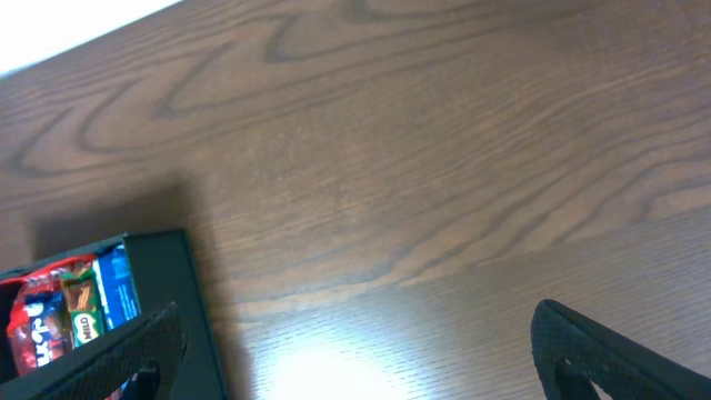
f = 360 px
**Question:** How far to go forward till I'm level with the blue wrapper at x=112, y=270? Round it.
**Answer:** 18 centimeters

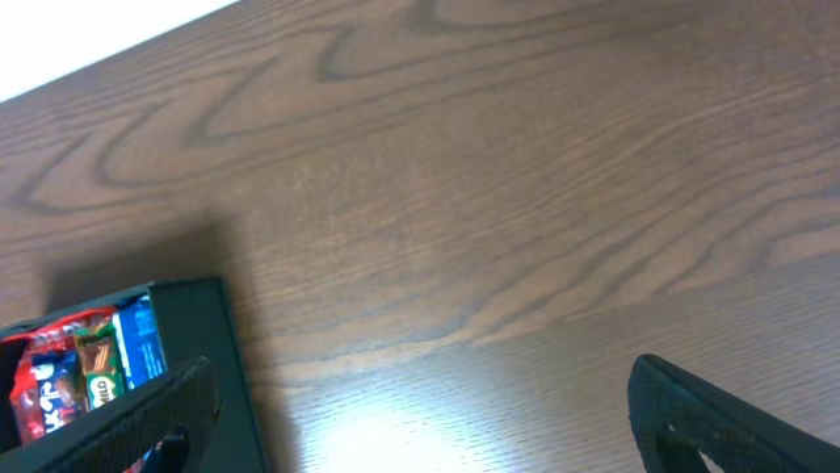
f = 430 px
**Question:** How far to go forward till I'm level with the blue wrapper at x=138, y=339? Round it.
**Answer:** 18 centimeters

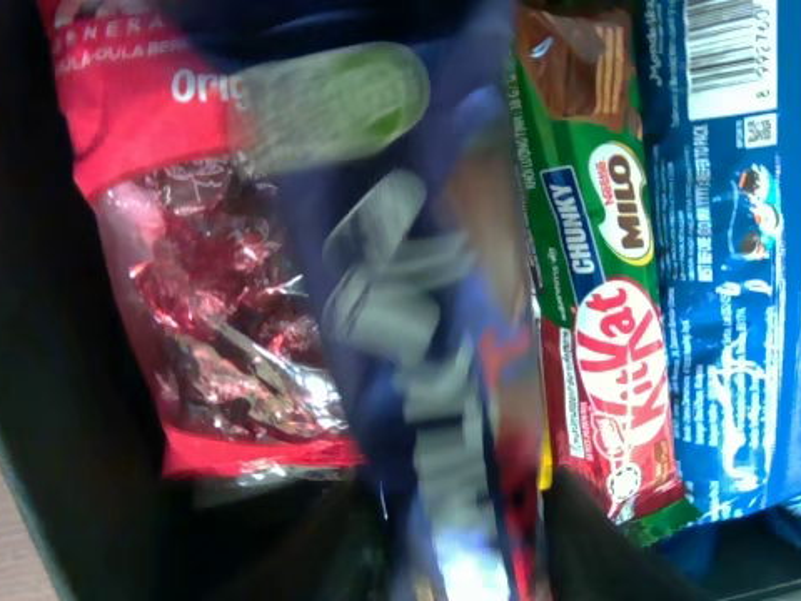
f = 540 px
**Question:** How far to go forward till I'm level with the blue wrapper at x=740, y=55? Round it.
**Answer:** 5 centimeters

